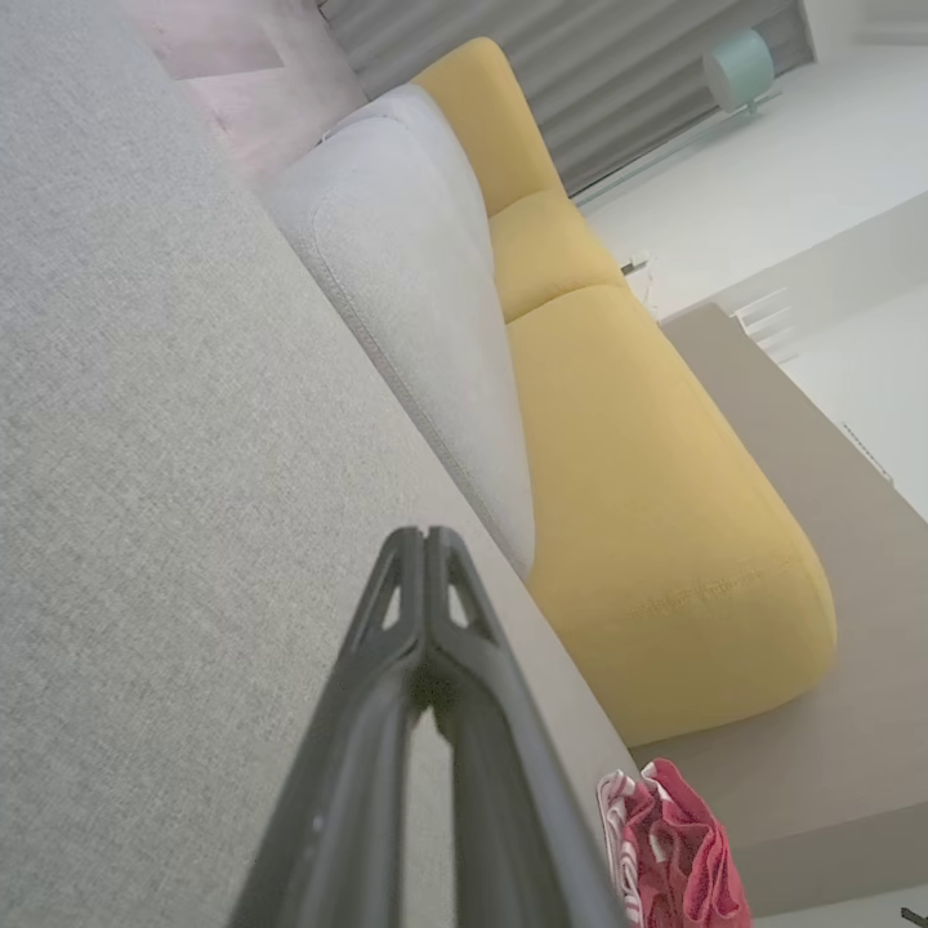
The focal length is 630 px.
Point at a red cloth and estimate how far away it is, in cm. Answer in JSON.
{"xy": [692, 897], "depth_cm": 41.3}
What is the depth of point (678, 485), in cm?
92.6
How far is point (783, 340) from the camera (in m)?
1.97
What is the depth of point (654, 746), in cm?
96.9
